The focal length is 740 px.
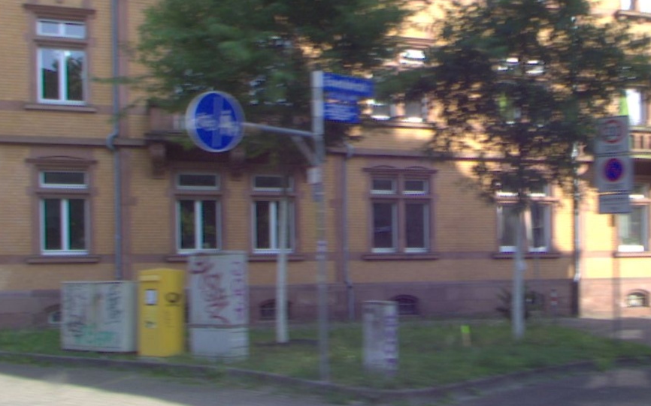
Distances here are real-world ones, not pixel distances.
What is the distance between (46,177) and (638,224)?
17.7m

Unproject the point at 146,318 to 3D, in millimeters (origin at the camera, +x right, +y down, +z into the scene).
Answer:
(-2515, 1609, 10927)

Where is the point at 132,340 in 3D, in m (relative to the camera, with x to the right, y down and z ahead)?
(-2.81, 1.97, 11.27)

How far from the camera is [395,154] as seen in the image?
2137 centimetres

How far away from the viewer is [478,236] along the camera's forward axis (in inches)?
855

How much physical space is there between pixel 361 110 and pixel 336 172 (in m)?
9.69

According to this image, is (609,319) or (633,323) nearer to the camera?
(633,323)

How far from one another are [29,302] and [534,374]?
46.5 ft

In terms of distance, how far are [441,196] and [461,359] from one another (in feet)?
40.3

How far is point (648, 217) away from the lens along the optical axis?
22.8 meters

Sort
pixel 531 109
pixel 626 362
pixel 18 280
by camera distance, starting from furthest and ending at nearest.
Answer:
pixel 18 280, pixel 531 109, pixel 626 362

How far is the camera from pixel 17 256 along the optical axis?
19.5m

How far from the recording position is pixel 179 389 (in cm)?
861

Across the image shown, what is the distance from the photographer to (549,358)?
9931 mm

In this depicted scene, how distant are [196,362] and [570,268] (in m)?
15.4

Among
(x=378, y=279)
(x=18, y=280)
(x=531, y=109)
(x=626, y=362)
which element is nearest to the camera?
(x=626, y=362)

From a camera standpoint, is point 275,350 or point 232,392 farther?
point 275,350

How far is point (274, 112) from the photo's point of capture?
35.2 feet

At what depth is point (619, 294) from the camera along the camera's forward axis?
2214 centimetres

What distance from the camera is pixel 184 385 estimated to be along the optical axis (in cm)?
890

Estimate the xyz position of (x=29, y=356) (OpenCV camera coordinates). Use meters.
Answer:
(-4.49, 2.28, 11.90)

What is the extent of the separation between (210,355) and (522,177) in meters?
5.52

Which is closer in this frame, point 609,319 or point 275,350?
point 275,350
